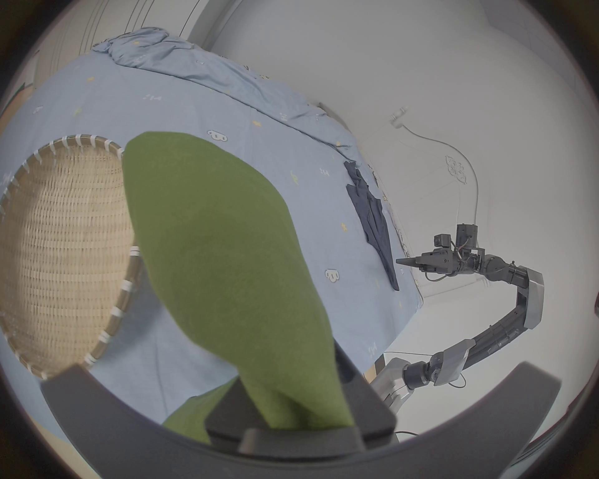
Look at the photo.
In this picture, how far from the camera is point (324, 164)?
Answer: 64.3 cm
Let me check the distance from point (402, 165) to point (382, 148).
Answer: 25.0 cm
what is distance of point (188, 359) to the camera
Answer: 15.1 cm
how far between point (361, 168) and point (377, 247)
Answer: 65.6 cm
Tell me: point (361, 168) or point (377, 247), which is nearer the camera?
Answer: point (377, 247)
depth of point (402, 165)
Answer: 100.1 cm
From the camera's point of view, which is nearer: point (282, 129) or point (382, 148)?
Answer: point (282, 129)
